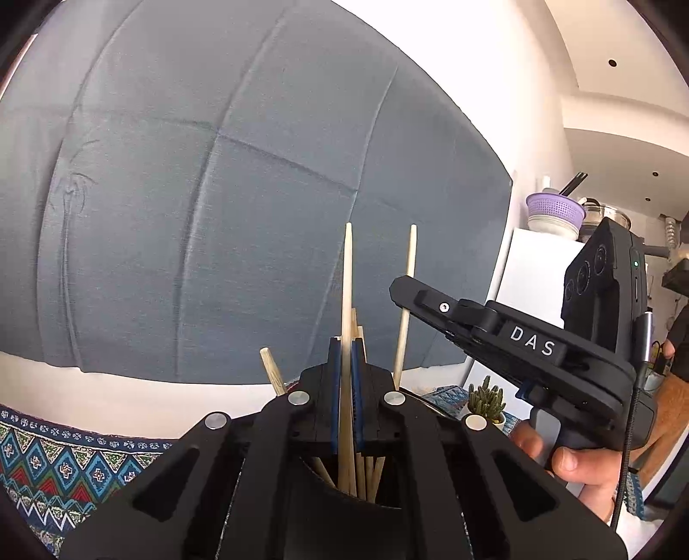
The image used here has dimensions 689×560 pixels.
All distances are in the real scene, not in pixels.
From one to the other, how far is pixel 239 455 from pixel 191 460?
16 millimetres

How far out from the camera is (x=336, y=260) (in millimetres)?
373

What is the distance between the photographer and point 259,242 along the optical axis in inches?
11.94

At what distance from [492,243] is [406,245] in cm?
40.0

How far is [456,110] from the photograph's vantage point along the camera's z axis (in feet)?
1.488

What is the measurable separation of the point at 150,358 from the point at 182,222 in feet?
0.562

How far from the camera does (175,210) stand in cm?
23.6

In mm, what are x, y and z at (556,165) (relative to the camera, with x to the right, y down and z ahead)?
(1273, -692, 1087)

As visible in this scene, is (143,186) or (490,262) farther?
(490,262)

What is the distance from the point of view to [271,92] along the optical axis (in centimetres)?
25.5

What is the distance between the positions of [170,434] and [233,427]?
1.122ft

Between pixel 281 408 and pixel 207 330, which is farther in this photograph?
pixel 207 330

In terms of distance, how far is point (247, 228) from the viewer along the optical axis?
29.0 cm

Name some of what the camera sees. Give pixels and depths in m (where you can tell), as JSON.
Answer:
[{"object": "patterned blue tablecloth", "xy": [52, 457]}, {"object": "small cactus", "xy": [487, 399], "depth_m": 0.304}, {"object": "dark round holder", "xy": [343, 499], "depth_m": 0.058}, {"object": "grey-blue cloth", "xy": [215, 172], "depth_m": 0.250}, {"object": "upright wooden chopstick", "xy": [347, 276]}]

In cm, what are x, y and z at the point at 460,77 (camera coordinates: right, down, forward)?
(27.6, -47.6, 43.9)

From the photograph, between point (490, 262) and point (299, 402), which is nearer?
point (299, 402)

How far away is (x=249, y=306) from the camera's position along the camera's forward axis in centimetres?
31.7

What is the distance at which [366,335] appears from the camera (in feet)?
1.483
